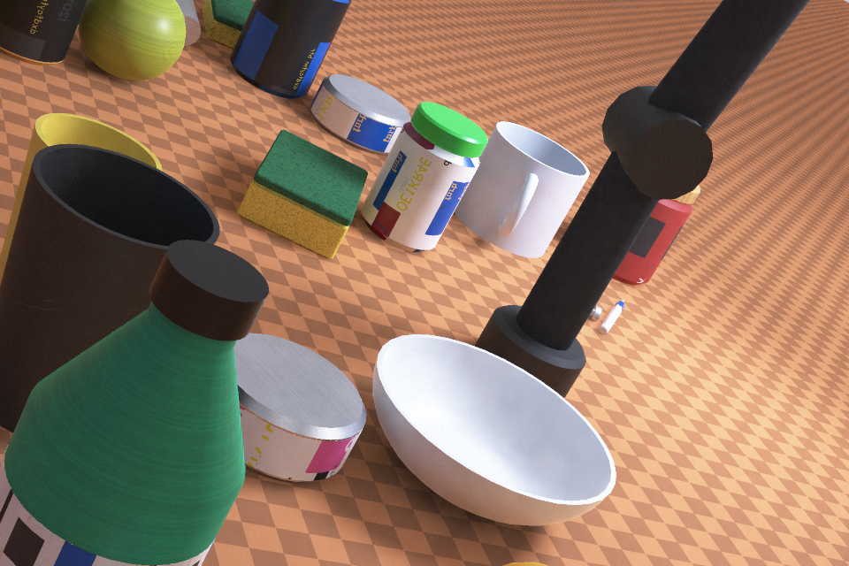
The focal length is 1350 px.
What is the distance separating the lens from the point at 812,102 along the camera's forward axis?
9.066 feet

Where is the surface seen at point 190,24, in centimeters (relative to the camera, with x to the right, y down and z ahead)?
(-20.0, -22.1, 115.7)

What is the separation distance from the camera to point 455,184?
976 mm

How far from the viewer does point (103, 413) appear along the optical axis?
36.5 centimetres

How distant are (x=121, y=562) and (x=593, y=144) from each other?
1.243 metres

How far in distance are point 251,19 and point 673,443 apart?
0.514 meters

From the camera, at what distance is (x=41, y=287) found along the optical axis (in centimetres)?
55.9

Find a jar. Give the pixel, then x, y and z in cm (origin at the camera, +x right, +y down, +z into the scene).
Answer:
(424, 178), at (0.0, -7.5, 96.9)

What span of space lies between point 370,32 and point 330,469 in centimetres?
93.2

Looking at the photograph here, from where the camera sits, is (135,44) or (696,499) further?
(135,44)

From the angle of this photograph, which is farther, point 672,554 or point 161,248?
point 672,554

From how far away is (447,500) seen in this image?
69.7 centimetres

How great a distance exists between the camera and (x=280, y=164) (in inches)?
36.63

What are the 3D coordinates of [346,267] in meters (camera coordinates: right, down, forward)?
(-0.053, -0.011, 0.921)

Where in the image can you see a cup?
(84, 260)

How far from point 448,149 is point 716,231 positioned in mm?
604

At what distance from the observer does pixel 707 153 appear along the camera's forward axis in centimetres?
81.3

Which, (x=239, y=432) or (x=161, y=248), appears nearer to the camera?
(x=239, y=432)

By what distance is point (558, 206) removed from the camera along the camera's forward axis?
109.7 cm
